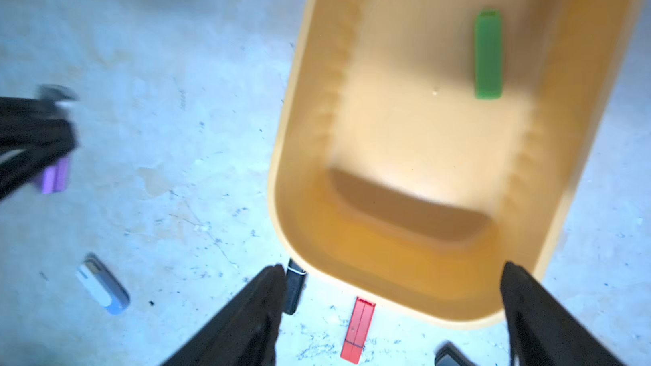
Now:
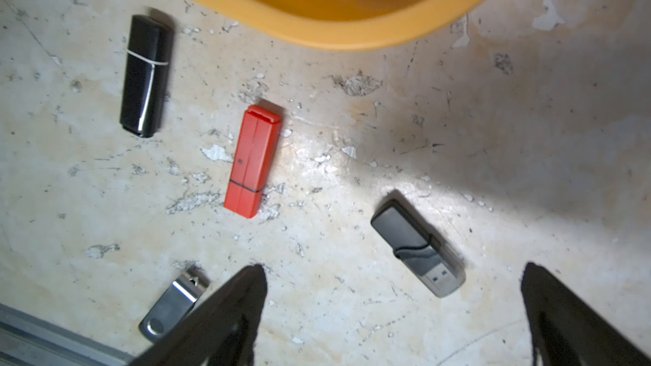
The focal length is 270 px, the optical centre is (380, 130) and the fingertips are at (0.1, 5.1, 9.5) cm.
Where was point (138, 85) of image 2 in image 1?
[288, 284]
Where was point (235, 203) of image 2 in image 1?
[347, 355]
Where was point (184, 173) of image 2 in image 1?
[311, 333]
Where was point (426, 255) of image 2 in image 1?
out of view
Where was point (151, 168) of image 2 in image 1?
[288, 330]
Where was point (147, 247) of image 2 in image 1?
out of view
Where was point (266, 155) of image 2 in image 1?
[368, 324]
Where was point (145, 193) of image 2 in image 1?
[282, 346]
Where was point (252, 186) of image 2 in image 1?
[359, 344]
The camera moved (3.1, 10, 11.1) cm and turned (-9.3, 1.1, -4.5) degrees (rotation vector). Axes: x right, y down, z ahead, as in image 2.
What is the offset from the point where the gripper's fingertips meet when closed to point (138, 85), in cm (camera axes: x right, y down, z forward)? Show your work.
Match in image 1: (288, 284)
Lens distortion: small
With the camera's turn undone = (288, 284) rotated by (9.3, -1.1, 4.5) degrees = (280, 224)
Shift in x = 280 - 138 = 142 px
Pixels from centre = 280 - 380 = -100 px
Depth = (focal length * move right - pixels from centre * move ahead) / shift = (270 * 3.1 - (-100) * 11.1) / 142 = (837 - (-1110)) / 142 = 1947 / 142 = 13.7 cm
Right of the camera: about -12.3 cm
Down from the camera: about -2.1 cm
From the fingertips = (right, down, depth) - fingertips = (-12.3, -2.1, 13.7) - (0.1, 5.1, 9.5) = (-12.4, -7.2, 4.2) cm
Is that point where the fingertips would close? no
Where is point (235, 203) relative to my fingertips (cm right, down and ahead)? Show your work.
Match in image 1: (347, 355)
Lens distortion: small
With the camera's turn undone = (347, 355) rotated by (9.3, -1.1, 4.5) degrees = (331, 287)
Shift in x = 331 - 235 = 96 px
Pixels from centre = 331 - 380 = -49 px
Depth = (focal length * move right - pixels from centre * move ahead) / shift = (270 * 3.1 - (-49) * 11.1) / 96 = (837 - (-543.9)) / 96 = 1380.9 / 96 = 14.4 cm
Right of the camera: about -7.8 cm
Down from the camera: about 3.7 cm
From the fingertips = (right, down, depth) - fingertips = (-7.8, 3.7, 14.4) - (0.1, 5.1, 9.5) = (-7.9, -1.4, 4.9) cm
Is that point where the fingertips would close? no
